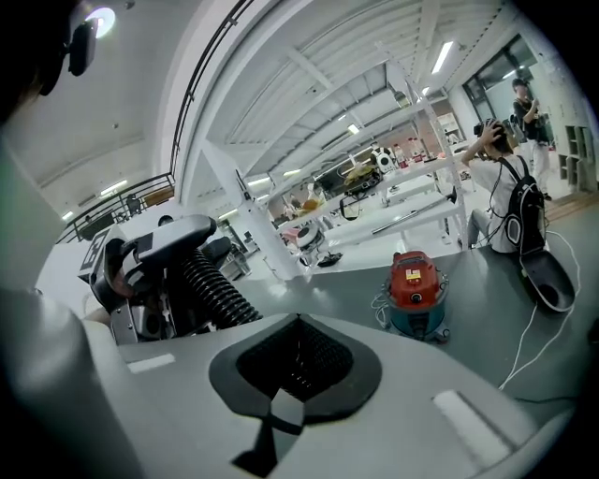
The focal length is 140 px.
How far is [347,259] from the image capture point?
1954 millimetres

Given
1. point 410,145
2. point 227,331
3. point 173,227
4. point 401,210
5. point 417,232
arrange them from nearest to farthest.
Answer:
point 227,331, point 173,227, point 410,145, point 401,210, point 417,232

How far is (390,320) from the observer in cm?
70.4

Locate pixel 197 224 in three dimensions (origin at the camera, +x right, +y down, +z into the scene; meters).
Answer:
(-0.097, -0.017, 0.117)

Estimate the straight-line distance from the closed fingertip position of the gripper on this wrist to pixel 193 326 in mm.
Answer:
112

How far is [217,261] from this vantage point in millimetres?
159

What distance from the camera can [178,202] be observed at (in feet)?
10.06

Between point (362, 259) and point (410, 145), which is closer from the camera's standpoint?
point (410, 145)

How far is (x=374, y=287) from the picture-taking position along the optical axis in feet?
3.61

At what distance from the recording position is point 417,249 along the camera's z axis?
4.203ft

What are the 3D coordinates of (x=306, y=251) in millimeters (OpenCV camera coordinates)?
(92, 97, 1713)

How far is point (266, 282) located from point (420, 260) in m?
2.40

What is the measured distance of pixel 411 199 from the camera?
1.31 metres

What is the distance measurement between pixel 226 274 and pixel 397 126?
17.630ft

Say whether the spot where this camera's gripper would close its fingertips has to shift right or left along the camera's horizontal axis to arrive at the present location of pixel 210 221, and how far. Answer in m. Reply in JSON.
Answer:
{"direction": "left", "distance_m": 0.081}

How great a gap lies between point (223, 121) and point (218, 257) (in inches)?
93.90

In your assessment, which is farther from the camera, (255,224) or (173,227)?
(255,224)

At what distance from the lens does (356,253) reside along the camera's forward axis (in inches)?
78.12

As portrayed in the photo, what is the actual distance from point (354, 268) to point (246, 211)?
5.101 feet

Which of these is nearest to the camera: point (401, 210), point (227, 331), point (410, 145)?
point (227, 331)

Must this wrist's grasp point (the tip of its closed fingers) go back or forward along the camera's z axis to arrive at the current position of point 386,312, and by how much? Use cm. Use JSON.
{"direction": "forward", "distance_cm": 72.8}

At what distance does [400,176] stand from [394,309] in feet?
2.98

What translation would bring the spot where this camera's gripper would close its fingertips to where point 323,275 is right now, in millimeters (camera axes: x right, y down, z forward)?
(311, 350, 1617)

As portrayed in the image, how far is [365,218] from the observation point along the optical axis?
5.369 feet

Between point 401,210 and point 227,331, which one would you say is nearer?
point 227,331

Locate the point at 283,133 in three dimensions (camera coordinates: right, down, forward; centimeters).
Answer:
(-14.6, -101.8, 111.0)

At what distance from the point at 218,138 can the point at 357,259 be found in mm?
2871
